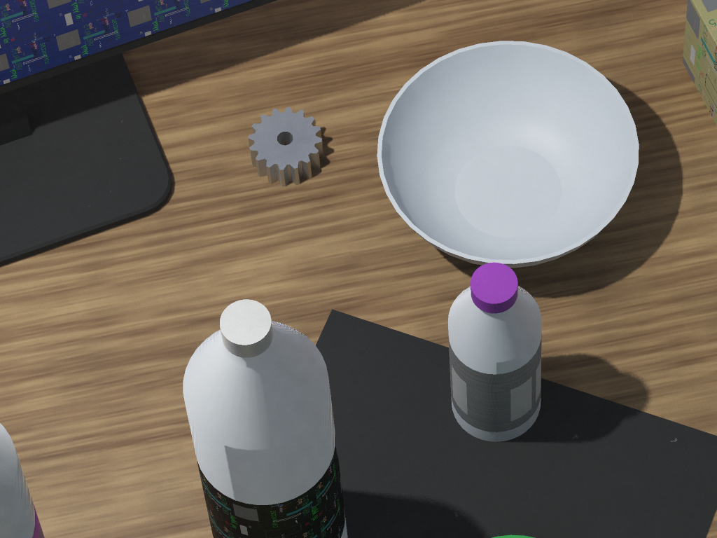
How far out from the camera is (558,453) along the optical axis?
2073 mm

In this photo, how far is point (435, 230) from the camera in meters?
2.139

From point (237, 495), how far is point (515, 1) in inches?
20.95

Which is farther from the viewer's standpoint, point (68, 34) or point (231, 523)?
point (68, 34)

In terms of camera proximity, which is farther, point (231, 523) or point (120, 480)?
point (120, 480)

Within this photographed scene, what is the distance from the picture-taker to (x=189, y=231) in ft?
7.127

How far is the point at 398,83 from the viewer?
222.5 cm

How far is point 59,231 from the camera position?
2.166 m

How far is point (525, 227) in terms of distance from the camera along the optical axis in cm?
215.6

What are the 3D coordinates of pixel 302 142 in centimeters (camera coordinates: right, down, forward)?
(-4.0, -9.0, 217.7)

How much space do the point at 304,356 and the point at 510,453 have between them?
28.9cm

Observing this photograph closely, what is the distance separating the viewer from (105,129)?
2.206 m

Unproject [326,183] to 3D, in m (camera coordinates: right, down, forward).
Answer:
(-0.023, -0.061, 2.186)

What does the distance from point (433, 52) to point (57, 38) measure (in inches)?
11.54

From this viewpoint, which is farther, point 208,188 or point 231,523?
point 208,188

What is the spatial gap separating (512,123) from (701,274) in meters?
0.177

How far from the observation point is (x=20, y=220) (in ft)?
7.124
